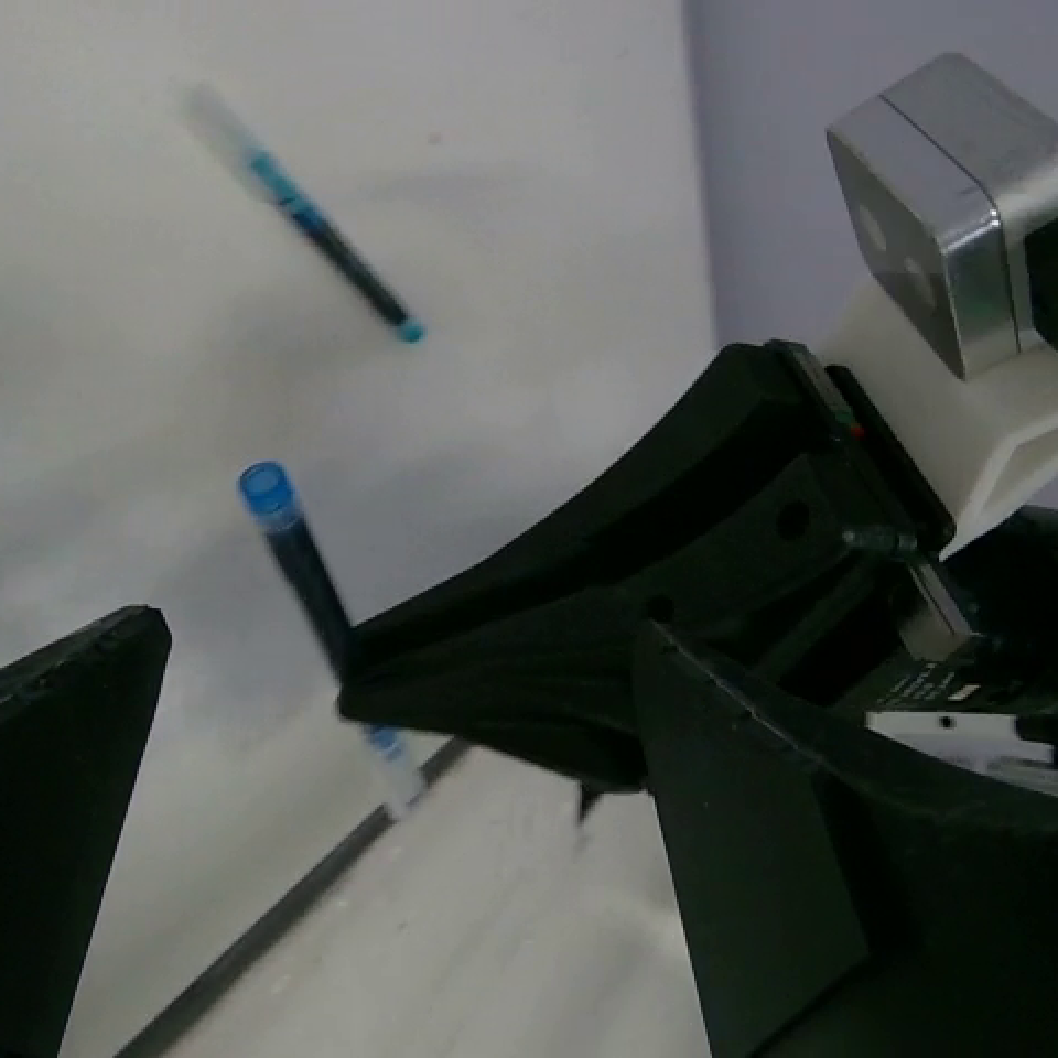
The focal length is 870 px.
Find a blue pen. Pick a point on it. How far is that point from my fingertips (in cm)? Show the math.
Where the fingertips would meet: at (392, 634), depth ≈ 14.9 cm
Blue pen: at (219, 126), depth ≈ 30.7 cm
Ahead = object depth - fingertip depth = 30.7 - 14.9 = 15.8 cm
Right of the fingertips ≈ -6.8 cm
Down from the fingertips ≈ -16.3 cm
Straight-line distance = √(ahead² + right² + down²) = √(15.8² + (-6.8)² + (-16.3)²) = 23.7 cm
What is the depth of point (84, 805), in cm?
11.8
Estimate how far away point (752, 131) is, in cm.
69.0
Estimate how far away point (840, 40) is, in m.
0.635
